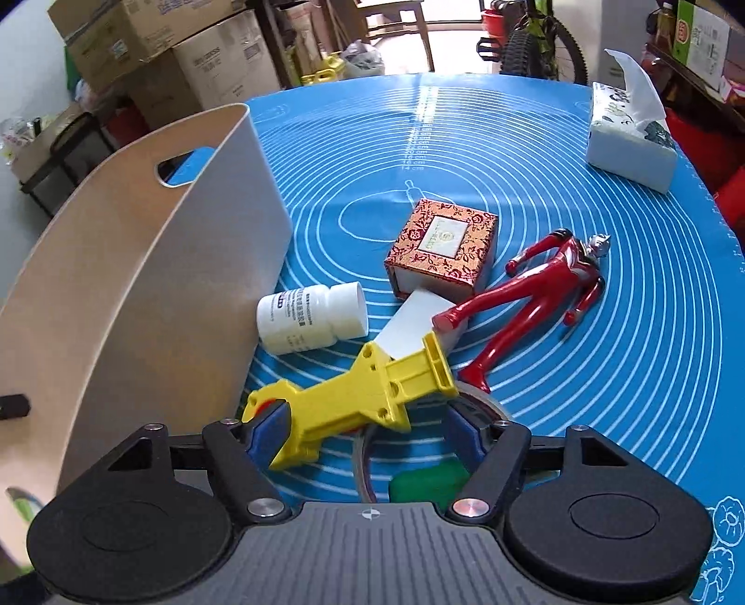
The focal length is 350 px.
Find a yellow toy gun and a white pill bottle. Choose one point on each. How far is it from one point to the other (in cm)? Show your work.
Yellow toy gun: at (363, 391), depth ≈ 14.9 cm
White pill bottle: at (312, 317), depth ≈ 18.5 cm
Difference across the image ≈ 4.4 cm
Depth difference = 18.5 - 14.9 = 3.6 cm
Straight-line distance = √(difference across the image² + depth difference²) = √(4.4² + 3.6²) = 5.7 cm
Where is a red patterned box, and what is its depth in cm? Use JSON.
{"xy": [443, 247], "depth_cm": 18.8}
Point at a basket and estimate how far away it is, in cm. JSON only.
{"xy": [186, 261], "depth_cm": 13.8}
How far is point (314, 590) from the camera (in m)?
0.038
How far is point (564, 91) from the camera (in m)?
0.339
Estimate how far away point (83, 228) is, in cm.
22.0
